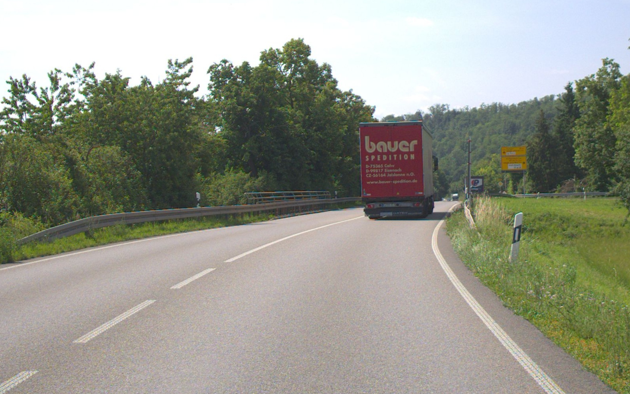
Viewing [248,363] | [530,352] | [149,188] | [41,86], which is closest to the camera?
[248,363]

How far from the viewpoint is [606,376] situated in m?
10.3

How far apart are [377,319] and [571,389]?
15.3 ft

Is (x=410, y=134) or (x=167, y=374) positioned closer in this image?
(x=167, y=374)

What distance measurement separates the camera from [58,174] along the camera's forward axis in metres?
40.8

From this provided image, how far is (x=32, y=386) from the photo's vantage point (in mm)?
9642

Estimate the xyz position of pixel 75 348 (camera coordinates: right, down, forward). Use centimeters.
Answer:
(-206, 130, 1181)

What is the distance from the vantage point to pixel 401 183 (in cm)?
5438

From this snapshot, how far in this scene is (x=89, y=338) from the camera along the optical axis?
1253 cm

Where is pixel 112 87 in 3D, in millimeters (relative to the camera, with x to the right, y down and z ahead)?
(-8287, -4446, 56106)

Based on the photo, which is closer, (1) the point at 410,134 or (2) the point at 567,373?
(2) the point at 567,373

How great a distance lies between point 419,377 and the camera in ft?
33.3

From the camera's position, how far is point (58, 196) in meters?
39.7

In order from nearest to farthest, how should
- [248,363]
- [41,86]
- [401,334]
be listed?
[248,363] < [401,334] < [41,86]

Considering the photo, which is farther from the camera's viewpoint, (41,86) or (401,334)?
(41,86)

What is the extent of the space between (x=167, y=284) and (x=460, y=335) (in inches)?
268

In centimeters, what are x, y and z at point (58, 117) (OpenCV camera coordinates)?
(-1053, -324, 5632)

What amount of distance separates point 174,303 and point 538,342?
16.6ft

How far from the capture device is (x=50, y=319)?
47.1ft

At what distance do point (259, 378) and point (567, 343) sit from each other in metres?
3.43

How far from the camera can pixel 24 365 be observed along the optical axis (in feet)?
35.1

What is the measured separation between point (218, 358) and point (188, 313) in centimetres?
367

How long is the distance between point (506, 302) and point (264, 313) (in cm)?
319
